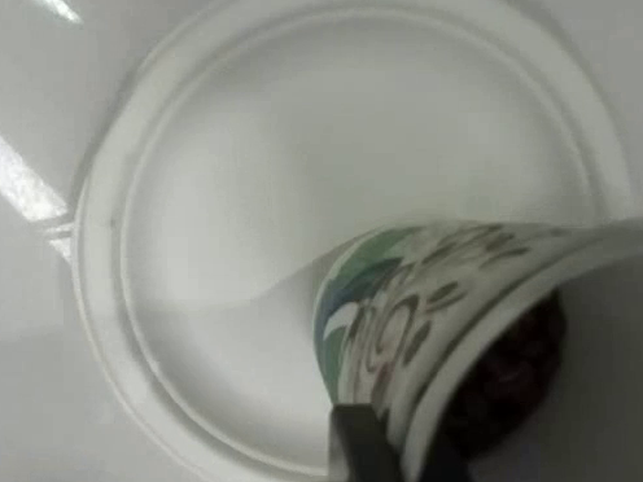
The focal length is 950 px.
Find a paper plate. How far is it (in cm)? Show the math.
Location: (361, 100)
Opposite edges: (107, 376), (526, 13)
Span in pixels = √((526 − 107)² + (376 − 13)²) = 554 px
Actual span ≈ 15.2 cm
Depth = focal length × actual span ÷ span in pixels = 950 × 15.2 ÷ 554 = 26.1 cm
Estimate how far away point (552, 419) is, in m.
0.235
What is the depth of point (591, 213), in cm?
26.3
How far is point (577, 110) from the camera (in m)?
0.256
